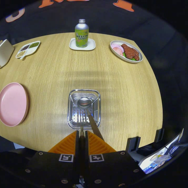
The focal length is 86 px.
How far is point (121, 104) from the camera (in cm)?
28.0
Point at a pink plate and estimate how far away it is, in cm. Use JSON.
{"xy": [12, 103], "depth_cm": 27.3}
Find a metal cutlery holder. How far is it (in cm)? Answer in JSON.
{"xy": [71, 104], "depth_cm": 26.7}
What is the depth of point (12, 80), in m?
0.31
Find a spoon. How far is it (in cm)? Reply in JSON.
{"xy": [85, 102], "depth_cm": 26.9}
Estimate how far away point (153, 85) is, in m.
0.31
